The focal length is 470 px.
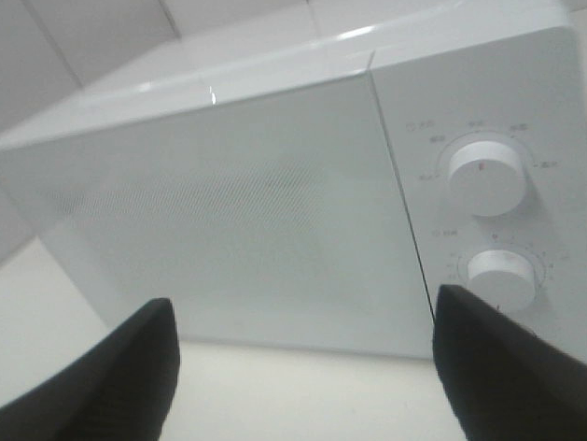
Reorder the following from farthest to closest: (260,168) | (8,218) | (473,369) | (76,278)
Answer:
(8,218) > (76,278) > (260,168) > (473,369)

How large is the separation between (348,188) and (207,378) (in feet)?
0.79

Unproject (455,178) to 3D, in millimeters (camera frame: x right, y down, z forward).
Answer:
(84, -22, 242)

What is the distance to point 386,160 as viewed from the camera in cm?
26.6

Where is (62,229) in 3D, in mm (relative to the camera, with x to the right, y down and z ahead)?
(-202, 8, 413)

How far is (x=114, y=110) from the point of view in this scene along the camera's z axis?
35.2 cm

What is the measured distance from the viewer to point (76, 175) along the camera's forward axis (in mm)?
362

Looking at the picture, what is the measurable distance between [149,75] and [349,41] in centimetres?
21.9

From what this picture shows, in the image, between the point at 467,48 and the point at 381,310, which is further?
the point at 381,310

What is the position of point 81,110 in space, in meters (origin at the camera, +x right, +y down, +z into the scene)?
(-0.177, -0.092, 0.391)

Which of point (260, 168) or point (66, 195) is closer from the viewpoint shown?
point (260, 168)

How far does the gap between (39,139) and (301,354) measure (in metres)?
0.28

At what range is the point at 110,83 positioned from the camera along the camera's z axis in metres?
0.48

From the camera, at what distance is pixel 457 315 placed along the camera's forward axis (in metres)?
0.10

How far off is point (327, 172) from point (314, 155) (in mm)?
13

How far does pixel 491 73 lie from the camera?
8.59 inches

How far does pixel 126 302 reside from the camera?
458 mm

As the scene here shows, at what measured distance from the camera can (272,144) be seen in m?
0.28

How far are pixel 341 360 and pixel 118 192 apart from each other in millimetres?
228

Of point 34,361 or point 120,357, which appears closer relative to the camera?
point 120,357

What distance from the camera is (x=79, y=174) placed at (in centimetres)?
36.0

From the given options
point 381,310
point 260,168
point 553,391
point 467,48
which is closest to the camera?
point 553,391
